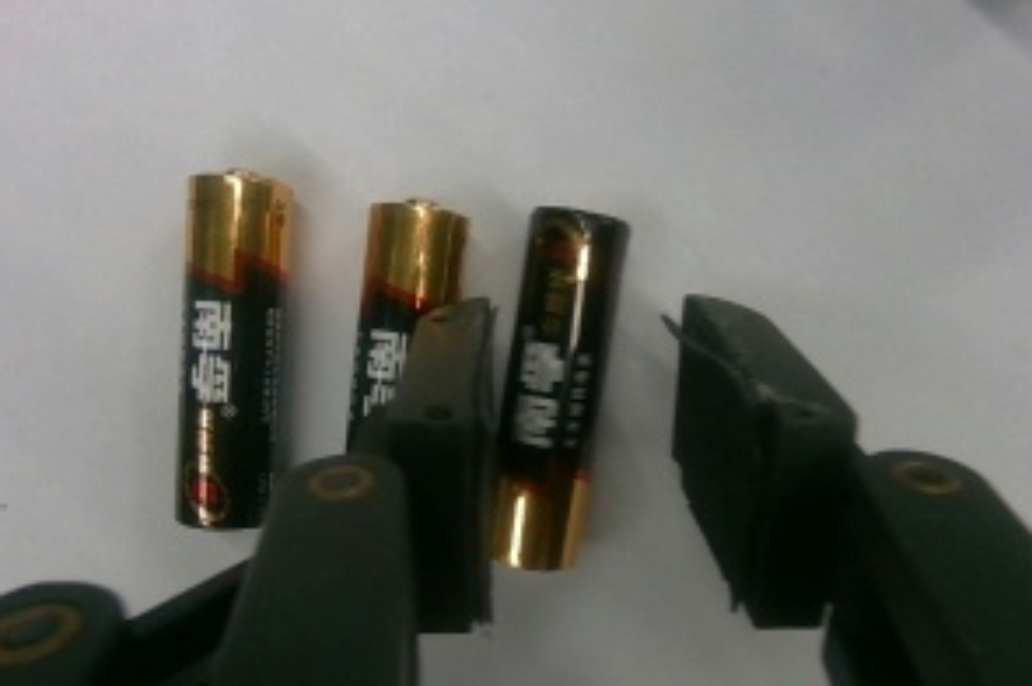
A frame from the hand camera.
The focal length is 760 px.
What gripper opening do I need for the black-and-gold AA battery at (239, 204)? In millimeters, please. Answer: 13 millimeters
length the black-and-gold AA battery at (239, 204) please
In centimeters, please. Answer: 4.9 centimeters
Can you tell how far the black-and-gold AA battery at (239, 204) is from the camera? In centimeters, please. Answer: 10.3 centimeters
